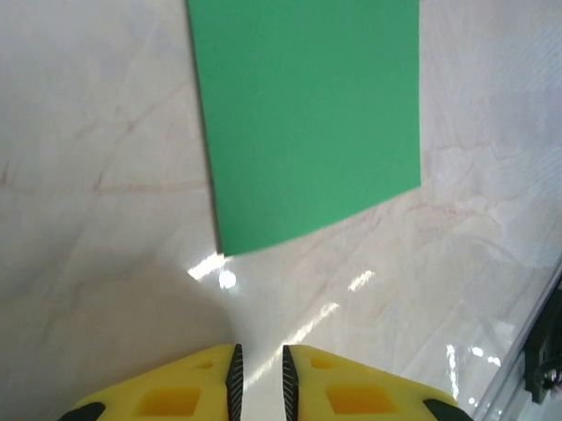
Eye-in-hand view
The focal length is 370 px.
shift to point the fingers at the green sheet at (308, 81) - right: 1.3 cm and up: 6.4 cm
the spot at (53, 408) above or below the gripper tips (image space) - below
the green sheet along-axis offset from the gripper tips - 3.8 cm
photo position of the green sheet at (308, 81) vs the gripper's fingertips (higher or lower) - higher
